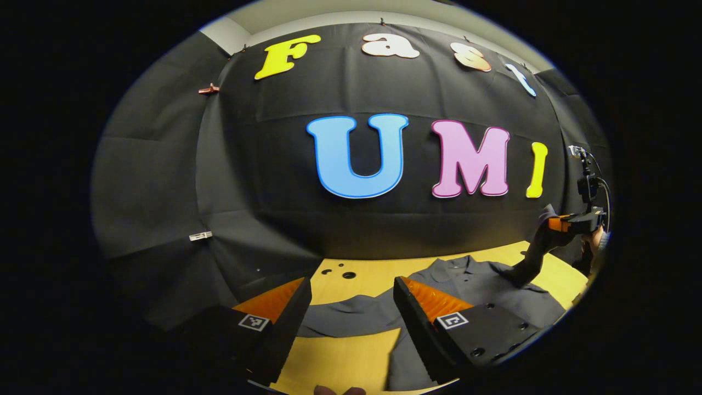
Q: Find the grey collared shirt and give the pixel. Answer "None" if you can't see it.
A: (482, 288)
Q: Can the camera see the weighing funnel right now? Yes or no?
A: no
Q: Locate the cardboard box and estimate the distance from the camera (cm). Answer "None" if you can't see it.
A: None
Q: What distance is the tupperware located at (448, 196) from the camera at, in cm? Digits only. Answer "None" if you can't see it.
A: None
